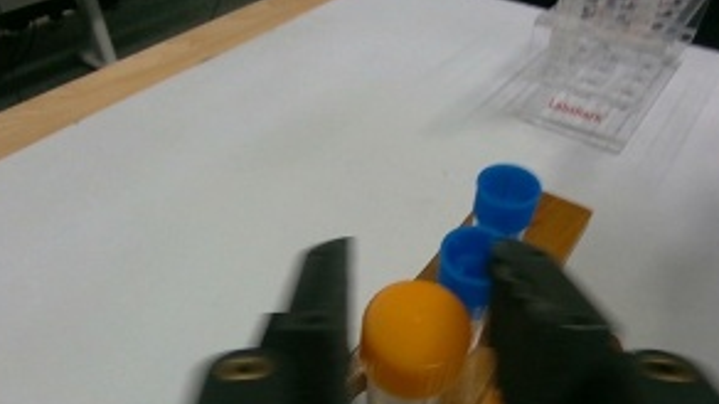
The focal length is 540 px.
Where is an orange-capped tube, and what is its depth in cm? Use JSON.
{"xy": [412, 351], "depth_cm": 8.8}
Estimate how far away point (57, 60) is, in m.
1.753
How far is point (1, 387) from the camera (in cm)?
23.1
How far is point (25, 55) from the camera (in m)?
1.764
